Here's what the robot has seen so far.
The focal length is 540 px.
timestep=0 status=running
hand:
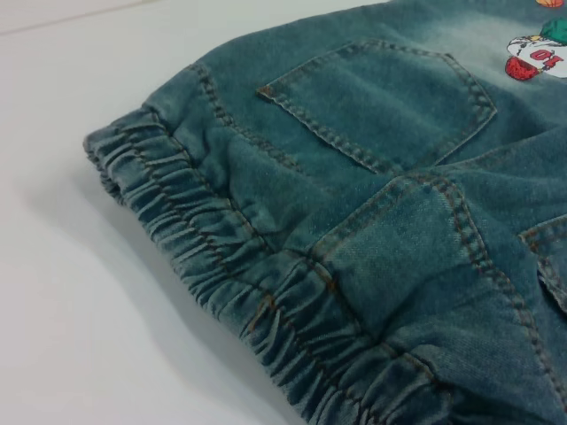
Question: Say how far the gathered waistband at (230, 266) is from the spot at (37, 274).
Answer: 3.4 inches

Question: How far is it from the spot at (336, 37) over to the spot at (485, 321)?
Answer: 9.8 inches

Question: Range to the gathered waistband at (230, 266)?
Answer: 9.4 inches

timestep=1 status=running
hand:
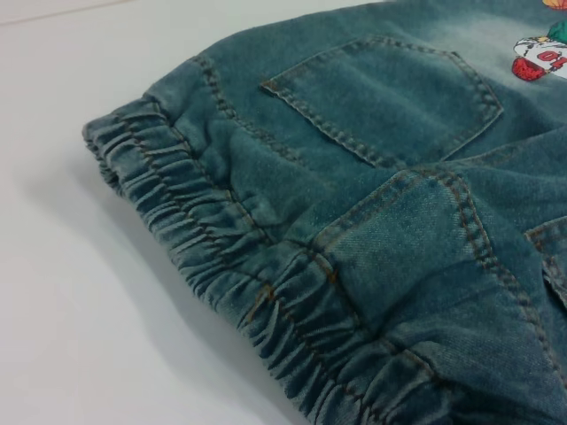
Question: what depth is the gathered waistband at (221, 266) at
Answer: 9.2 inches

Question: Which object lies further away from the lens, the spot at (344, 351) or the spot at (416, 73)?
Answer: the spot at (416, 73)

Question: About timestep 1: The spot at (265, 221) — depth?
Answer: 10.0 inches

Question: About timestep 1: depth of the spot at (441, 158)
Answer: 12.0 inches

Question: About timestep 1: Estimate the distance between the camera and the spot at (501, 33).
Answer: 17.1 inches

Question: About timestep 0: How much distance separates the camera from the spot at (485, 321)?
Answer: 8.6 inches

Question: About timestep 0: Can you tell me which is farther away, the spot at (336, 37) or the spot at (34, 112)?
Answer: the spot at (336, 37)

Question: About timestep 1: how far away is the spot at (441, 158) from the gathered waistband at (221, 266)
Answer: 5.8 inches

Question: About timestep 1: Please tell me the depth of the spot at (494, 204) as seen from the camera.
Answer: 10.1 inches

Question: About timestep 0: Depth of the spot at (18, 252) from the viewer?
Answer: 9.9 inches

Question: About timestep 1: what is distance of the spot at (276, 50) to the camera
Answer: 14.0 inches

